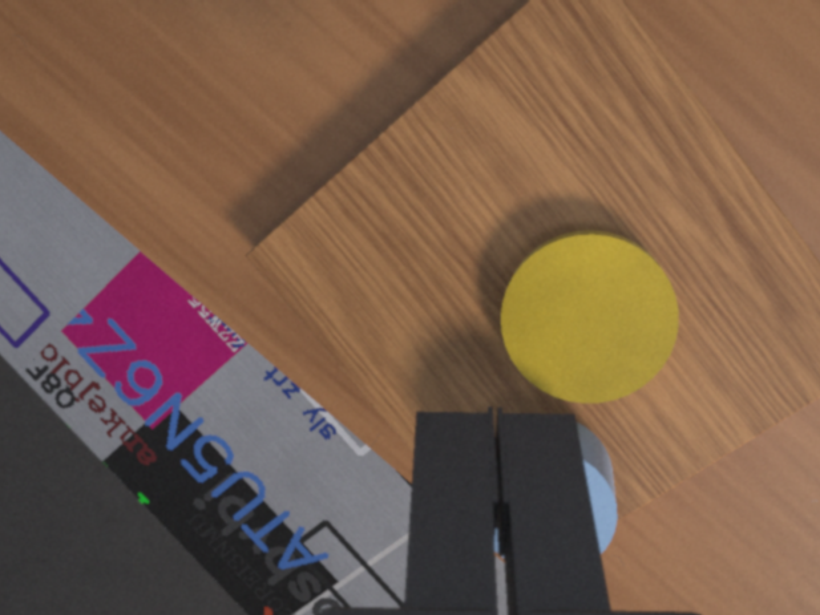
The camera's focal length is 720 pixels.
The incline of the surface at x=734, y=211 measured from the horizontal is 0°.
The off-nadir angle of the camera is 19°.
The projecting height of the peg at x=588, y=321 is 0.8 cm.
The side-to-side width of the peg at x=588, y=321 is 4.8 cm.
